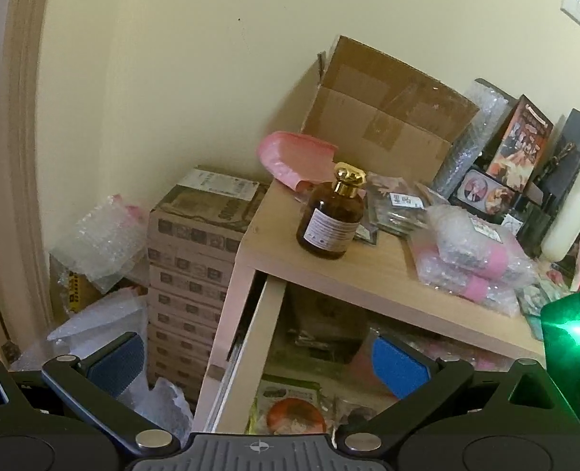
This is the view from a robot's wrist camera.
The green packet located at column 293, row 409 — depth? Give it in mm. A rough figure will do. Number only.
287
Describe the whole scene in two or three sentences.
A wooden shelf unit stands near a pale wall, with a brown bottle, an open cardboard box and several plastic-wrapped packs on top and more packets inside. To its left are a stack of cardboard boxes and some clear plastic bags. Dark gripper parts, with blue and green patches, show along the bottom and right edges.
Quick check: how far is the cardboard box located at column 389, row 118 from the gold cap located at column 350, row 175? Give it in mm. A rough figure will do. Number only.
208
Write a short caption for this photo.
A gripper faces a cluttered wooden shelf holding a bottle, packages and cardboard.
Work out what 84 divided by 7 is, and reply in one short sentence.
84 divided by 7 is 12.
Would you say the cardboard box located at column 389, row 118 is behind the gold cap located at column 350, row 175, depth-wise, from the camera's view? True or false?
true
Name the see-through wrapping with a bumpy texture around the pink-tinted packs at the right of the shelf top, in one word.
Bubble-wrap
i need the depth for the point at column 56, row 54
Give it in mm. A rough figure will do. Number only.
418
